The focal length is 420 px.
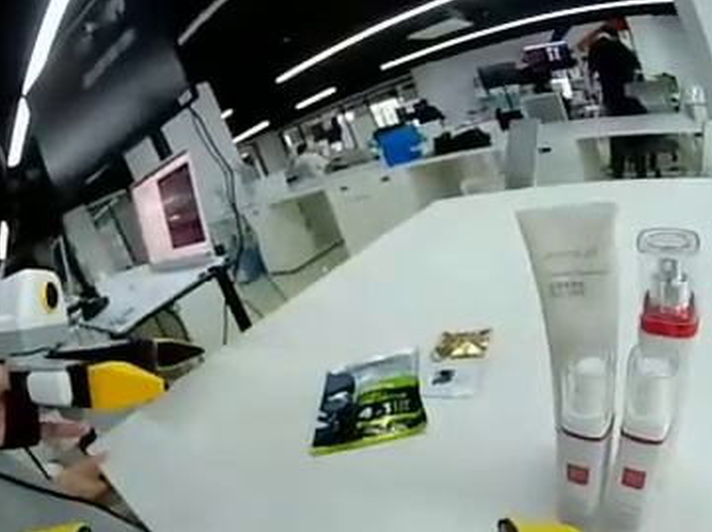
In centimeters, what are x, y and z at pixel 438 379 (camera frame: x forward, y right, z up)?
(42.4, 8.9, -11.6)

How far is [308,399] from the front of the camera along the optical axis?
0.471 m

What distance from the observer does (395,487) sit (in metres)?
0.300

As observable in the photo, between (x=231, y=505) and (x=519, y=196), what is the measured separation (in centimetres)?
103.7

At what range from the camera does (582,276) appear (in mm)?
215

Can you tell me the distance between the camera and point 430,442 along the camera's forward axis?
340 mm

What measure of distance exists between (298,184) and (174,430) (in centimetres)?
382.8

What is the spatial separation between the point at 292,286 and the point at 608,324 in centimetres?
347.3

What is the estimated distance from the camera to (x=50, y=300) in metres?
0.265

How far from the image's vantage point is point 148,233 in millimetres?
960

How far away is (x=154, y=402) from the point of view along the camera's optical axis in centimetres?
59.4

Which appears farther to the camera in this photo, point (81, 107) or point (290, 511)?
point (81, 107)

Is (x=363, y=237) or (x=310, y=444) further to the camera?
(x=363, y=237)

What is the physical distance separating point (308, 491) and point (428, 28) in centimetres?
613.9

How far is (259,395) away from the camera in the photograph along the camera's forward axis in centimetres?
51.7

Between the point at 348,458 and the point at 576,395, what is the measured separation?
0.764 ft

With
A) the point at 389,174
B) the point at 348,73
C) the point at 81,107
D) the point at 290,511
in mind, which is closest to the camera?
the point at 290,511

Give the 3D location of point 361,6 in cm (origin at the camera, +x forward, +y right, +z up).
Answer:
(420.0, 18.7, 304.7)

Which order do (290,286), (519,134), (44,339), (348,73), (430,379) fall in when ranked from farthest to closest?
1. (348,73)
2. (290,286)
3. (519,134)
4. (430,379)
5. (44,339)

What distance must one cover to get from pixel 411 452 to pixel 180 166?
72.0 centimetres

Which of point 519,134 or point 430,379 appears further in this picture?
point 519,134

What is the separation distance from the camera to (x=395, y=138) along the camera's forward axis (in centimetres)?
297.6

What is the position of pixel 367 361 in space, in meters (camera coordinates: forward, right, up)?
(0.510, 0.016, -0.118)
